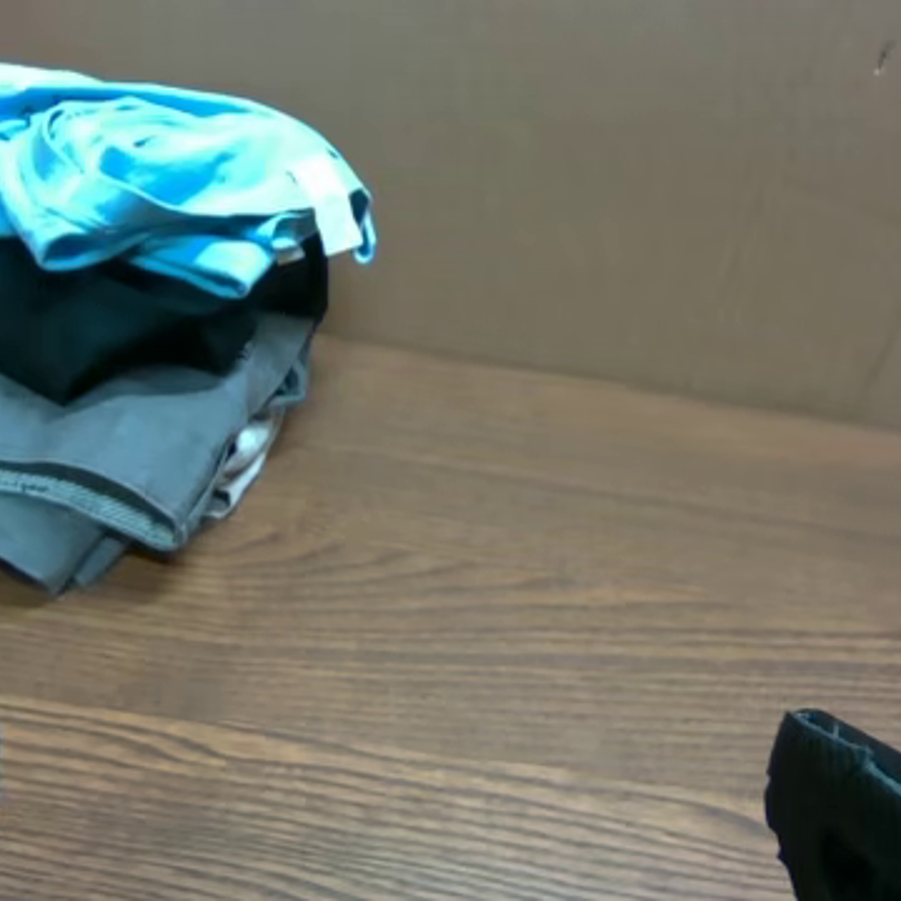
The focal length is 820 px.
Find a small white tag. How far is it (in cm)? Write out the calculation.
Position in the image: (316, 176)
Endpoints: (309, 159), (348, 248)
Size in the image = √((348 - 309)² + (248 - 159)²) = 97 px
True size ≈ 4.5 cm
Distance = focal length × true size / size in the image = 820 × 4.5 / 97 = 38.0 cm
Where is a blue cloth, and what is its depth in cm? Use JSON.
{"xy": [143, 173], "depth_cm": 33.7}
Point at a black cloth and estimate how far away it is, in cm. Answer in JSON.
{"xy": [66, 326], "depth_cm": 32.7}
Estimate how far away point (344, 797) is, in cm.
28.0
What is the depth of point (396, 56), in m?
0.522
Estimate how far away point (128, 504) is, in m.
0.315
